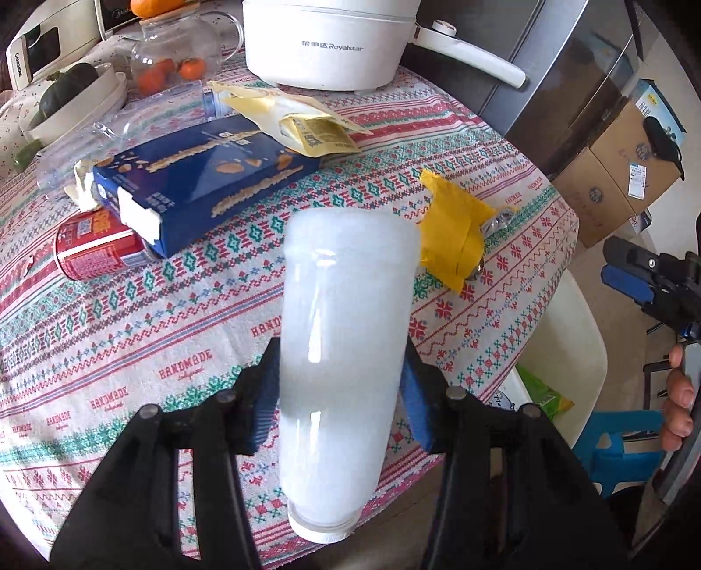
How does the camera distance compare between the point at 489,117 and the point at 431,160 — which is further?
the point at 489,117

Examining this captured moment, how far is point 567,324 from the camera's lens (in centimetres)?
34.3

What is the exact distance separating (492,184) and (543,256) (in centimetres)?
10.6

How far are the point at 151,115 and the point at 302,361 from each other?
1.226 ft

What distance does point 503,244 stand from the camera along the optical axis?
0.239 m

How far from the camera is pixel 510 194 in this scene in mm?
275

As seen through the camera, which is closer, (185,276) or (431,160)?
(185,276)

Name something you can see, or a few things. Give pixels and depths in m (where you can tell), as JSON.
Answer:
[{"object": "pale yellow pouch", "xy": [298, 118], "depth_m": 0.194}, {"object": "blue snack box", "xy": [205, 175]}, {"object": "red can", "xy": [94, 250]}, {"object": "frosted white plastic bottle", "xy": [345, 342], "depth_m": 0.090}, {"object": "yellow foil wrapper", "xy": [455, 236]}, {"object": "white Royalstar pot", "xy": [329, 39]}]

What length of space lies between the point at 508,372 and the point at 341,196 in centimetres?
21.3

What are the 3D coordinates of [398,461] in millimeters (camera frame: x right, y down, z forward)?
(38, 121, 143)

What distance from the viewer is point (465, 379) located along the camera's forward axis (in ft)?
0.590

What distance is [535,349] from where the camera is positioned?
0.422 meters

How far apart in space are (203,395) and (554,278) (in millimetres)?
350

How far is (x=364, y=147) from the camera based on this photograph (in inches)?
10.31

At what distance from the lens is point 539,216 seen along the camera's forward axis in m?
0.264

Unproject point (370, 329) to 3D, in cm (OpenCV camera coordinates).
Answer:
(1.1, 1.8, 9.0)

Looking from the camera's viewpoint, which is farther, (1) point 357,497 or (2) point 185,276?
(2) point 185,276

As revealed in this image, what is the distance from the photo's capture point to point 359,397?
0.295ft
